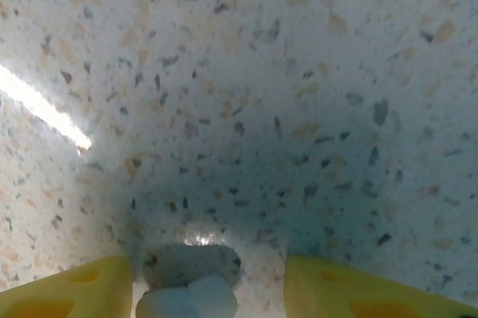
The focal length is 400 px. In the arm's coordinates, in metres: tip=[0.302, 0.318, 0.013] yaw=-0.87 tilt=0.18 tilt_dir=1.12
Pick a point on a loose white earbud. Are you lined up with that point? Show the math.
Loose white earbud: pixel (185, 312)
Going straight down, the gripper lands at: (207, 275)
Offset right in the picture ≈ -0.005 m
Offset up in the picture ≈ -0.004 m
Picture right, in the arm's axes = (cos(yaw), sin(yaw)) = (cos(-0.87), sin(-0.87)) = (0.645, -0.764)
Picture up, in the arm's axes = (-sin(yaw), cos(yaw)) = (0.764, 0.645)
Move = offset right × picture right + offset up × picture up = -0.005 × (0.645, -0.764) + (-0.004) × (0.764, 0.645) = (-0.006, 0.001) m
Goal = tip + move = (0.302, 0.318) + (-0.006, 0.001) = (0.296, 0.319) m
Distance to move = √((-0.006)² + 0.001²) = 0.006 m
Lined up (within 0.02 m)? 0.006 < 0.02, so yes
